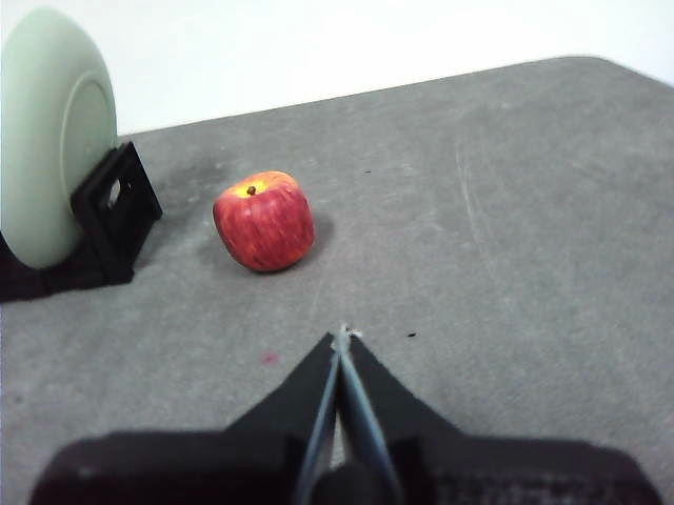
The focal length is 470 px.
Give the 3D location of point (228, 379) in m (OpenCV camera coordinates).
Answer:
(-0.071, 0.078, 0.287)

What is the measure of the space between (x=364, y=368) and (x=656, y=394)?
0.203 metres

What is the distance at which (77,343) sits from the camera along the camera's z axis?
1.102ft

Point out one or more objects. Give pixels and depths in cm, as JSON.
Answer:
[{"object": "green plate", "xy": [52, 138], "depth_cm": 32.3}]

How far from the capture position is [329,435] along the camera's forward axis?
0.104 m

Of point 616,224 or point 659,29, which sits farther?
point 659,29

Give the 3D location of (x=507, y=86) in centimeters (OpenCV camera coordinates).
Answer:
(22.0, -22.4, 64.9)

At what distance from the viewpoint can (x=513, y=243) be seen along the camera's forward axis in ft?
1.159

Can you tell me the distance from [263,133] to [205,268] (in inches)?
12.34

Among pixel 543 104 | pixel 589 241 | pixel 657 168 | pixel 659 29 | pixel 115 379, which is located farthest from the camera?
pixel 659 29

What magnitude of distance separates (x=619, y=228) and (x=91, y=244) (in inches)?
15.66

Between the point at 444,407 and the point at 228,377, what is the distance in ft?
0.426

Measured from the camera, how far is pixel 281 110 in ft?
2.378

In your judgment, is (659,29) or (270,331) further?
(659,29)

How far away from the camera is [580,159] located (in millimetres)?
444

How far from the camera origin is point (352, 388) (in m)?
0.102

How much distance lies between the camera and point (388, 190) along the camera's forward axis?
17.95 inches

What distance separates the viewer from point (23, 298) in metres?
0.392
